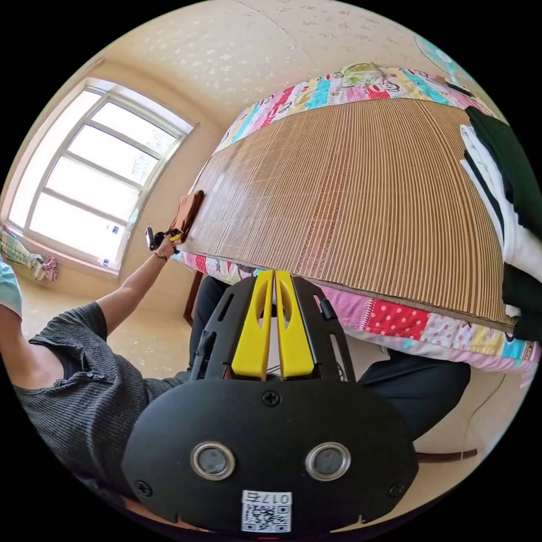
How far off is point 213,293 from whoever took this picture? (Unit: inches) 24.9 in
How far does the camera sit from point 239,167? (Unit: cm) 72.0 cm
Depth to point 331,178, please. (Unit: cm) 38.3 cm
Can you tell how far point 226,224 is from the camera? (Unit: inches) 24.6 in
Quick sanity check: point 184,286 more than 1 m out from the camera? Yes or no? yes
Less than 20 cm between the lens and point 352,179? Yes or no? no
